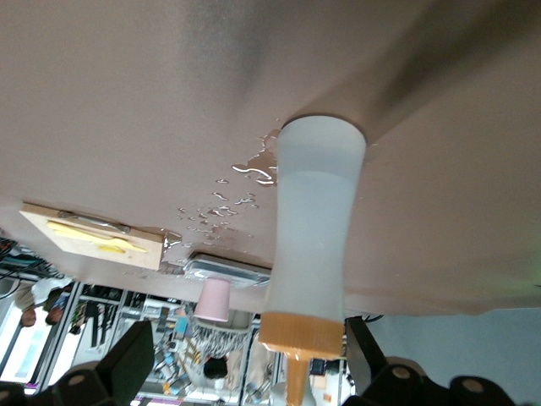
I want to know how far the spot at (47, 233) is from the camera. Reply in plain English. From the lens, the spot at (47, 233) is about 66.0 centimeters away.
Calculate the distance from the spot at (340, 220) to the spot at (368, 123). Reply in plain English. The segment joining the spot at (340, 220) and the spot at (368, 123) has a length of 7.5 centimeters.
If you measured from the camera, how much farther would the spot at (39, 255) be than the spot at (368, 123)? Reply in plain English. Relative to the spot at (368, 123), the spot at (39, 255) is further back by 90.5 centimeters.
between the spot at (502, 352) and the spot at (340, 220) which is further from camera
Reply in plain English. Between the spot at (340, 220) and the spot at (502, 352), the one that lies farther from the camera is the spot at (502, 352).
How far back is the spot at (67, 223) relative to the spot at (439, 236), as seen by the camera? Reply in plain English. How much farther the spot at (67, 223) is than the spot at (439, 236) from the camera: 14.9 centimeters.
